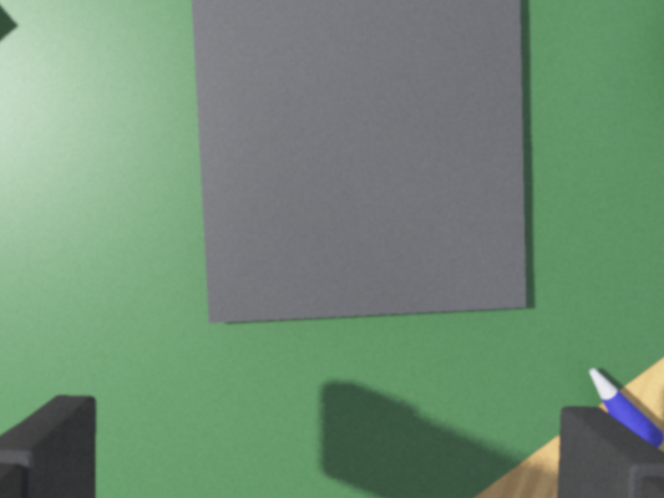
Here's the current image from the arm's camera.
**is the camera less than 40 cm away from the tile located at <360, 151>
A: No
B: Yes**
B

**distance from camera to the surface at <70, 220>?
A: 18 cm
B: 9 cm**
A

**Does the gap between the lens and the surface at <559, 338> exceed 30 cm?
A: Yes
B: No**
B

